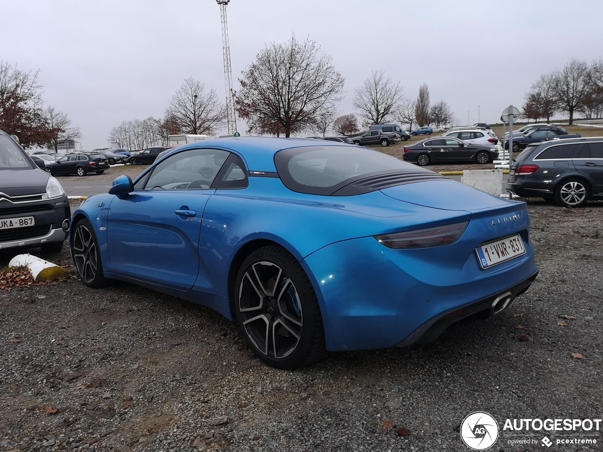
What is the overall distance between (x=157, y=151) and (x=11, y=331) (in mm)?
35931

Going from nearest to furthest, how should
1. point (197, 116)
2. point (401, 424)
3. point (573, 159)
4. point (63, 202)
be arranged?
point (401, 424) < point (63, 202) < point (573, 159) < point (197, 116)

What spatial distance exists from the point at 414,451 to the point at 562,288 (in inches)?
113

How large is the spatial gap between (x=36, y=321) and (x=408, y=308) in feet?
10.2

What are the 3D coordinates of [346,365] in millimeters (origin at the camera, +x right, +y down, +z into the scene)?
(278, 857, 2803)

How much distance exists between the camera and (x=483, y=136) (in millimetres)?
23547

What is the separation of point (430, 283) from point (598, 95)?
7490 cm

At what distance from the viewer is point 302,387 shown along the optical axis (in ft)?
8.44

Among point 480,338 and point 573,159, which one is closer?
point 480,338

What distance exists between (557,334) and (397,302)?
1.55m

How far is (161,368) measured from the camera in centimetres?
289

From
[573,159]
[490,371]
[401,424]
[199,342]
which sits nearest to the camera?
[401,424]

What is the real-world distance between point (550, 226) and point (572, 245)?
61.3 inches

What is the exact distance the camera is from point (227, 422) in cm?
229

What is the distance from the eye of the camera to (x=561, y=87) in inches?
2835

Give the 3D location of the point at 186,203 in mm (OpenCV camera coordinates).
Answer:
(-847, -167, 3348)

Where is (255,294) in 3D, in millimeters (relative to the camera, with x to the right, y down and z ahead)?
(-294, 431, 2889)

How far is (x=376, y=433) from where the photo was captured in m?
2.13

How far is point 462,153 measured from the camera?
22.8m

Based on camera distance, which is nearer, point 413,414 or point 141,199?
point 413,414

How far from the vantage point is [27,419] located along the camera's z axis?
2371mm

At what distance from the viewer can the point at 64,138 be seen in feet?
246

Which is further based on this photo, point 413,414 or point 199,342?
point 199,342
